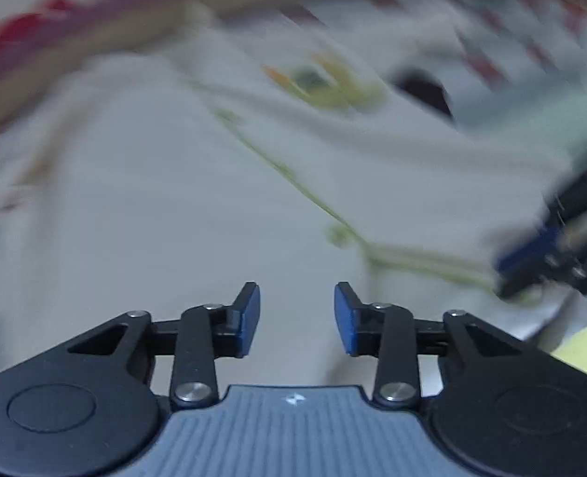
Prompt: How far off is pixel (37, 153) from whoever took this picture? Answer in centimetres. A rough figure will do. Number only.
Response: 36

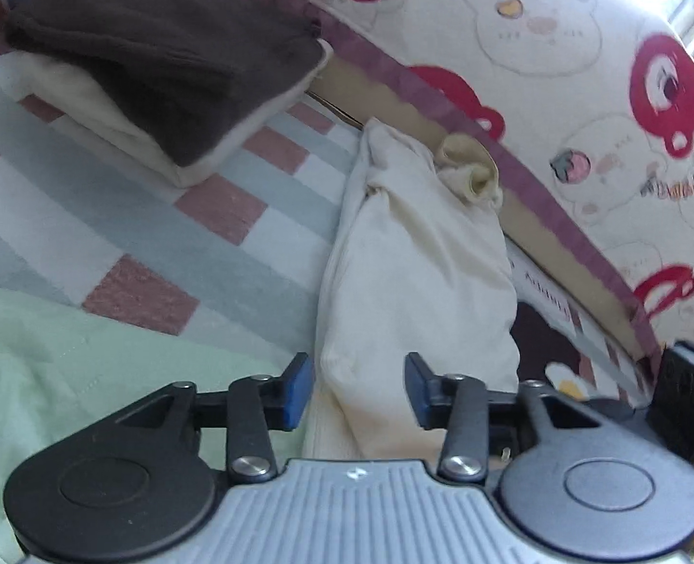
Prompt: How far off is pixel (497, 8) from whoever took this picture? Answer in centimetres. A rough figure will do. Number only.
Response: 38

